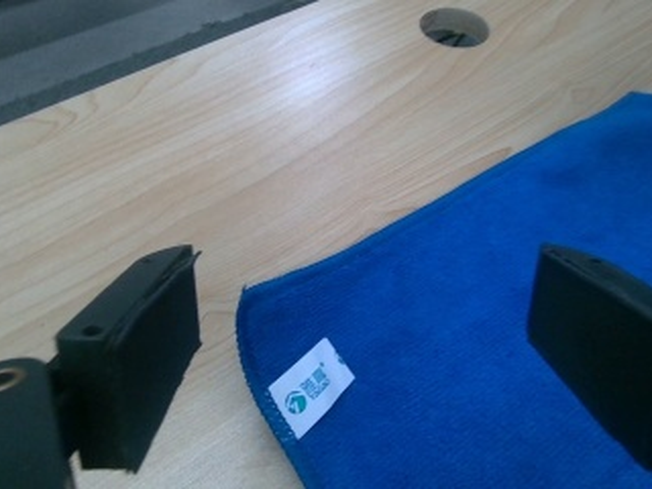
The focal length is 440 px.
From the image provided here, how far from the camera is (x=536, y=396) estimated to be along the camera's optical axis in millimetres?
176

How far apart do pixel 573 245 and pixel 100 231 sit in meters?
0.23

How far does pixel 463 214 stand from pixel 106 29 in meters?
1.45

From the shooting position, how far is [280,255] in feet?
0.69

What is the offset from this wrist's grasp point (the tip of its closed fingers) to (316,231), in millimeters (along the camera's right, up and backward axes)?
(-12, 13, -106)

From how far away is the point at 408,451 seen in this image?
16.4 centimetres

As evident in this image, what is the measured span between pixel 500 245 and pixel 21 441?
0.20 meters

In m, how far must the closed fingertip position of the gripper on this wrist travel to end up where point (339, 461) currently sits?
0.09

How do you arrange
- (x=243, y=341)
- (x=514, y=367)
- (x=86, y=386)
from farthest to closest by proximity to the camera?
(x=514, y=367), (x=243, y=341), (x=86, y=386)

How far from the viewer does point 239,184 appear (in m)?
0.23

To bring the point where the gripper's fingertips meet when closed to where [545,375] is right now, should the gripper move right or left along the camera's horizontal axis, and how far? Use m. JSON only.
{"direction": "right", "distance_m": 0.081}

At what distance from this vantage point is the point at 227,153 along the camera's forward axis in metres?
0.24

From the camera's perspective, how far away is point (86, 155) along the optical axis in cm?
24.2

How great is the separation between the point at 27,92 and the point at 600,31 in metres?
1.32

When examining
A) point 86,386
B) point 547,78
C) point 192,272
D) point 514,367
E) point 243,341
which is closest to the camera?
point 86,386

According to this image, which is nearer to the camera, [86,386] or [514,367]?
[86,386]

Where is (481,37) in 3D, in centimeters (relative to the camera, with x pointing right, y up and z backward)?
(11.1, 14.8, -31.6)

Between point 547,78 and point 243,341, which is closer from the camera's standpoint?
point 243,341

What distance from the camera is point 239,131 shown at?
0.25 metres

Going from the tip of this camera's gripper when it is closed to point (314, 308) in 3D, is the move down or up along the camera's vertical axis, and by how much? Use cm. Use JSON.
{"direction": "down", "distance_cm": 2.1}

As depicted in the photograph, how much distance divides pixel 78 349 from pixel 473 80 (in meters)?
0.28

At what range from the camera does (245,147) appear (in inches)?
9.76

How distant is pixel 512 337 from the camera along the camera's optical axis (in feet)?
0.62

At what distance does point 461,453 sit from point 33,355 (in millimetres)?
177

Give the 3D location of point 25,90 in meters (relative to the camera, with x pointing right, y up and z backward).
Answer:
(-0.805, 0.412, -1.148)

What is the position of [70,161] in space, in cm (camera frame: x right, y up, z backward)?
(-14.2, 4.6, -23.9)

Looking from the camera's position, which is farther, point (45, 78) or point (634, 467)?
point (45, 78)
